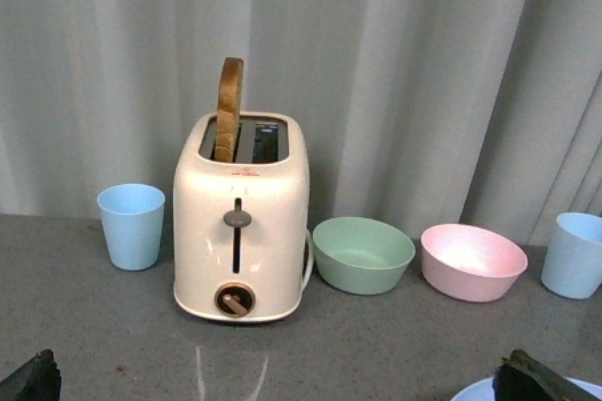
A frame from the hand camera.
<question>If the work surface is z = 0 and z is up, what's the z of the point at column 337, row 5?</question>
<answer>28.7 cm</answer>
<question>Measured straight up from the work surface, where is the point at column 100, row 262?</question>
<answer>0.0 cm</answer>
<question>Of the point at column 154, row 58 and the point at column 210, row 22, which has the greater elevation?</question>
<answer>The point at column 210, row 22</answer>
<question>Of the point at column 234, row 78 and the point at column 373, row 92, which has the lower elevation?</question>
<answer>The point at column 373, row 92</answer>
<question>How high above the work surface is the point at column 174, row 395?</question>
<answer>0.0 cm</answer>
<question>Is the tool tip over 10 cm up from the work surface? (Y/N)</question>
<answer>Y</answer>
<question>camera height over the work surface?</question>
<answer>35.0 cm</answer>
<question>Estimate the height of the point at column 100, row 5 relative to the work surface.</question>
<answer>28.1 cm</answer>
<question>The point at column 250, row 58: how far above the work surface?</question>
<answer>22.7 cm</answer>
